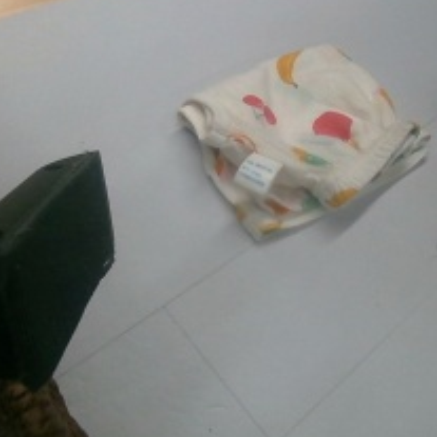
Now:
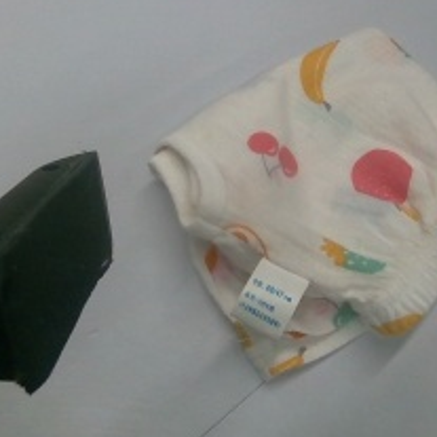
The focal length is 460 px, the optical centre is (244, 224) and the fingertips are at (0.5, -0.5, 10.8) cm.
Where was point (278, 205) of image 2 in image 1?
[263, 133]
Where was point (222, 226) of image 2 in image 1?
[227, 136]
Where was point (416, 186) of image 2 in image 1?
[355, 129]
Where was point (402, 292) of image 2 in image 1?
[343, 175]
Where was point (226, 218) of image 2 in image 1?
[230, 130]
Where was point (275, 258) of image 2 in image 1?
[261, 152]
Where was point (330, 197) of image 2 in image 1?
[297, 137]
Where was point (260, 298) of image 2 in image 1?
[252, 170]
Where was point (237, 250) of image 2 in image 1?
[237, 151]
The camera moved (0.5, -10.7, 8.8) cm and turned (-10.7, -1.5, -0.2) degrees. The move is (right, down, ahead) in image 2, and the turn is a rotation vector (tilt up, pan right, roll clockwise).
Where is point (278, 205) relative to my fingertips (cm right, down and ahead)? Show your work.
Match in image 1: (263, 133)
Lens distortion: small
With the camera's turn undone = (263, 133) rotated by (10.7, 1.5, 0.2) degrees = (277, 39)
Parallax in y = 39 - 205 = -166 px
Pixels from centre = 39 - 224 = -185 px
Depth = (focal length * move down - pixels from centre * move ahead) / parallax = (460 * (-10.7) - (-185) * 8.8) / (-166) = (-4922 - (-1628)) / (-166) = -3294 / (-166) = 19.8 cm
Right of the camera = (x - centre x) * depth / focal length = (278 - 244) * 19.8 / 460 = 1.5 cm
Down from the camera = (y - centre y) * depth / focal length = (205 - 224) * 19.8 / 460 = -0.8 cm
Offset = (right, down, depth) - fingertips = (1.5, -0.8, 19.8) - (0.5, -0.5, 10.8) = (1.0, -0.3, 9.0) cm
Between the fingers? no
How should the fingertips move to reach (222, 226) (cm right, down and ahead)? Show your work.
Match in image 1: (227, 136)
Lens distortion: small
With the camera's turn undone = (227, 136) rotated by (10.7, 1.5, 0.2) degrees = (239, 43)
Parallax in y = 43 - 226 = -183 px
Pixels from centre = 43 - 224 = -181 px
Depth = (focal length * move down - pixels from centre * move ahead) / parallax = (460 * (-10.7) - (-181) * 8.8) / (-183) = (-4922 - (-1592.8)) / (-183) = -3329.2 / (-183) = 18.2 cm
Right of the camera = (x - centre x) * depth / focal length = (222 - 244) * 18.2 / 460 = -0.9 cm
Down from the camera = (y - centre y) * depth / focal length = (226 - 224) * 18.2 / 460 = 0.1 cm
Offset = (right, down, depth) - fingertips = (-0.9, 0.1, 18.2) - (0.5, -0.5, 10.8) = (-1.4, 0.6, 7.4) cm
Between the fingers? no
